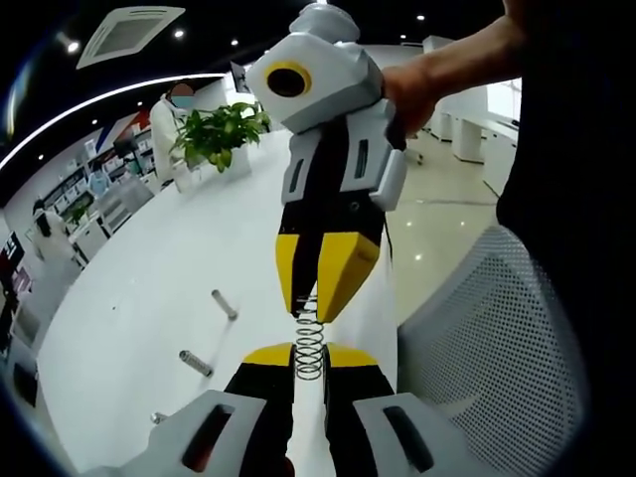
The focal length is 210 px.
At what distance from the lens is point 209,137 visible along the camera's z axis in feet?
1.98

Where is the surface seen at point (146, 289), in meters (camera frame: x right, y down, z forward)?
(-0.373, 0.092, 0.359)

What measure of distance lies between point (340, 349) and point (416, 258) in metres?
1.50

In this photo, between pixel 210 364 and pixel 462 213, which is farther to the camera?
pixel 462 213

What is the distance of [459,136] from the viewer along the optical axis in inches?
92.08

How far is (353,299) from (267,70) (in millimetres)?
269

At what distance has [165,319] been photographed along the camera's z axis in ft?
0.96

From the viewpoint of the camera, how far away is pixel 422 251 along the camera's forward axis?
1440 mm

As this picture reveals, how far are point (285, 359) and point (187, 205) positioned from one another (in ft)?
2.59

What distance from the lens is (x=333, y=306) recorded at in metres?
0.10

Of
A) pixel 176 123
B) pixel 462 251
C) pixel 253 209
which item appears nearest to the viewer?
pixel 253 209

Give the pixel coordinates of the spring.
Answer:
[309,342]

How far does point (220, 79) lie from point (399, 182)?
21.525 ft

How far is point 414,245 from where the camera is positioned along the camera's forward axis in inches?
59.14

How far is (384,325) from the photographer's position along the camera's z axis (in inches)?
9.40

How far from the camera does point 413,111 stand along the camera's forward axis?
13.3cm

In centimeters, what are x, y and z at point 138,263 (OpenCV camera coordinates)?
(-49.5, 4.3, 44.8)

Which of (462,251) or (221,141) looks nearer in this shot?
(221,141)
